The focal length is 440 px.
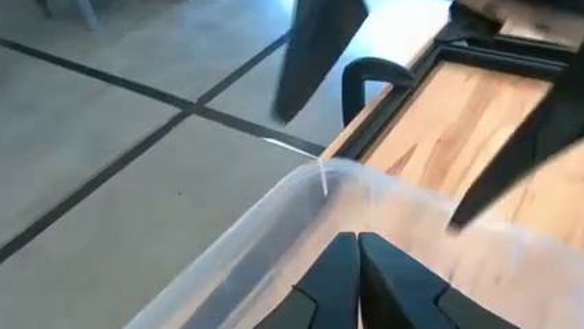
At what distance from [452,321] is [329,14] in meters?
0.144

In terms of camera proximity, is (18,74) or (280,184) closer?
(280,184)

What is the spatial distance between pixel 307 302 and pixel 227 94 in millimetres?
2326

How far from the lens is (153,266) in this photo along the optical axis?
153.7 cm

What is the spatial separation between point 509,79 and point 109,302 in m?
1.357

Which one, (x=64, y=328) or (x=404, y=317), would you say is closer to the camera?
(x=404, y=317)

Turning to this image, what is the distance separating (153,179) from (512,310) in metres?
1.727

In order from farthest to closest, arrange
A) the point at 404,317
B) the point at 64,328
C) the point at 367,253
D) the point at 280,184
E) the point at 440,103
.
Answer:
the point at 64,328 > the point at 440,103 > the point at 280,184 > the point at 367,253 > the point at 404,317

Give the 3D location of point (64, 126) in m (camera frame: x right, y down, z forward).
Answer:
(-1.157, -0.194, 2.333)

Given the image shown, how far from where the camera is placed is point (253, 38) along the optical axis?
2.800 m

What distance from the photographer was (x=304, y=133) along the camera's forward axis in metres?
1.988

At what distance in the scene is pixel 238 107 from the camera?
2.231 metres

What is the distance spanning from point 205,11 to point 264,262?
3136mm

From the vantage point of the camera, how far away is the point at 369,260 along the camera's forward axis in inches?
3.43

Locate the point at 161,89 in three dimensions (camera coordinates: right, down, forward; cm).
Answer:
(-71.0, -41.1, 248.6)

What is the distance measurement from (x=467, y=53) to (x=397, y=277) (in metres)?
0.624

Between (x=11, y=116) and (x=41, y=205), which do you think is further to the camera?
(x=11, y=116)

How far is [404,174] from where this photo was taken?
48.0 cm

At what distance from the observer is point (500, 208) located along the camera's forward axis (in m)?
0.427

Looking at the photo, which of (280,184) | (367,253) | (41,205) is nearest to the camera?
(367,253)

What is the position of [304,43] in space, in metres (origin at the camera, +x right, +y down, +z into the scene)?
(0.006, -0.049, 0.180)

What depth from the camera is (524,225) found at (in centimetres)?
40.5

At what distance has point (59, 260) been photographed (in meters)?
1.627
